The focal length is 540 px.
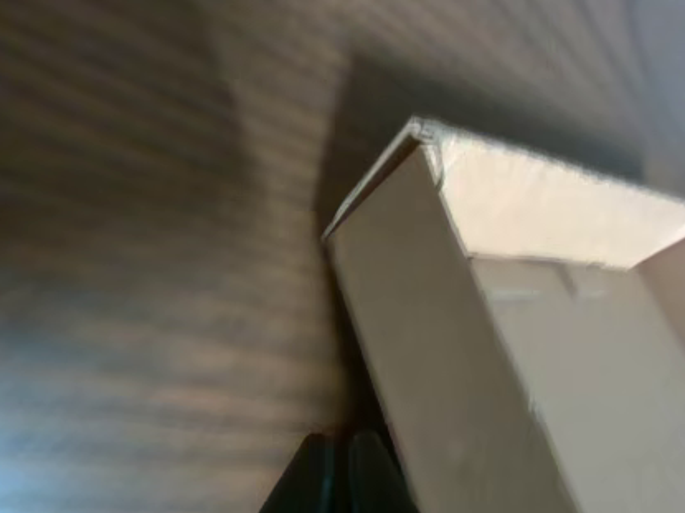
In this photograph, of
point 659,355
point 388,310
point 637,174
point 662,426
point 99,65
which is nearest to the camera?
point 99,65

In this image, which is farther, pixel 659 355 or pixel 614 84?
pixel 614 84

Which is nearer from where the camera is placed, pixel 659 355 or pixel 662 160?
pixel 659 355

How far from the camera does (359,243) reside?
5.44 inches

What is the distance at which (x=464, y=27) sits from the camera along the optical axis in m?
0.173

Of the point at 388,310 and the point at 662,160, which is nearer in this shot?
the point at 388,310

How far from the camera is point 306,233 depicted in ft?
0.487

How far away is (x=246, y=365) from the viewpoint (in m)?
0.143

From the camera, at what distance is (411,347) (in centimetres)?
12.6

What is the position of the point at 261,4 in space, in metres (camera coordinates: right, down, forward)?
(-0.019, -0.060, 0.128)

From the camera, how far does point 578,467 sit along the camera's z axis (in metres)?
0.159

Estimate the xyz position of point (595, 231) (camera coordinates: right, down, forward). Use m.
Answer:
(0.094, -0.009, 0.200)

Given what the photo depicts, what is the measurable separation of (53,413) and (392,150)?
0.094m

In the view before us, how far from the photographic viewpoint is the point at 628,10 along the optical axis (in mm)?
238

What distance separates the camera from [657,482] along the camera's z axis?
0.584ft

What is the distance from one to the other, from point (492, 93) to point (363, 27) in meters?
0.062

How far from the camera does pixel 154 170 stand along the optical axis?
0.119 m

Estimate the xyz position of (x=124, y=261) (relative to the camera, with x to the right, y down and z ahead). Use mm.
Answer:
(-48, 1, 118)

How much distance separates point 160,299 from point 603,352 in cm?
15.9

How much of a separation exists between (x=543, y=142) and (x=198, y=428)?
0.549 ft

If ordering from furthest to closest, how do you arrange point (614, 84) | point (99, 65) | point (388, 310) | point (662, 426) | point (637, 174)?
1. point (637, 174)
2. point (614, 84)
3. point (662, 426)
4. point (388, 310)
5. point (99, 65)

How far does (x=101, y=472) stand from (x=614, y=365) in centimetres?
17.5

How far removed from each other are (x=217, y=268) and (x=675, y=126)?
11.01 inches
